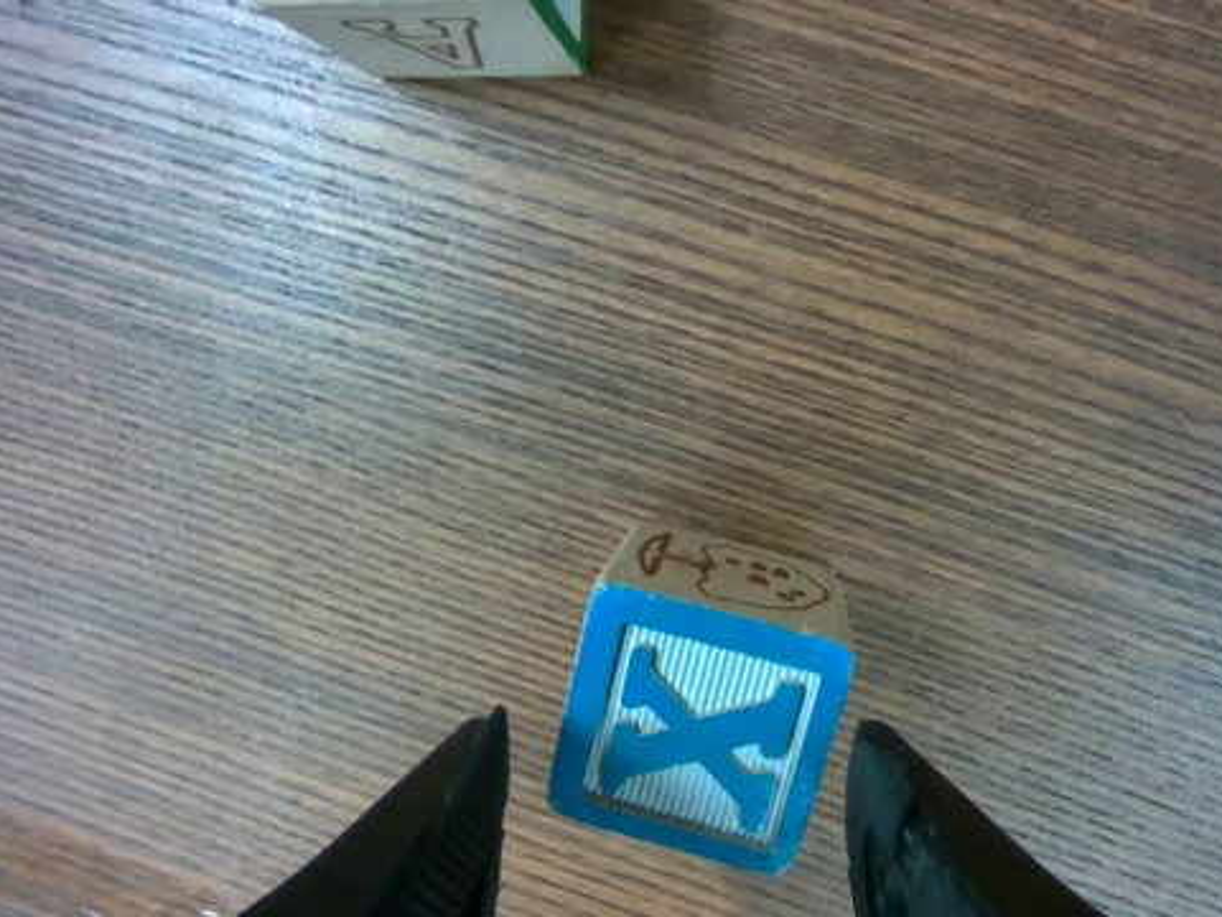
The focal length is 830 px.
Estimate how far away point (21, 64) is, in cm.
12.1
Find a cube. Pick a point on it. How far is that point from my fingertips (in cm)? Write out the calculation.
Where the fingertips would meet: at (675, 759), depth ≈ 9.5 cm
Cube: at (716, 661), depth ≈ 8.3 cm
Ahead = object depth − fingertip depth = 8.3 − 9.5 = -1.2 cm
Right of the fingertips ≈ 0.4 cm
Down from the fingertips ≈ -1.4 cm
Distance = √(ahead² + right² + down²) = √((-1.2)² + 0.4² + (-1.4)²) = 1.9 cm
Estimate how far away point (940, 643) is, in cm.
12.0
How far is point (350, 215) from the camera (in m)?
0.12
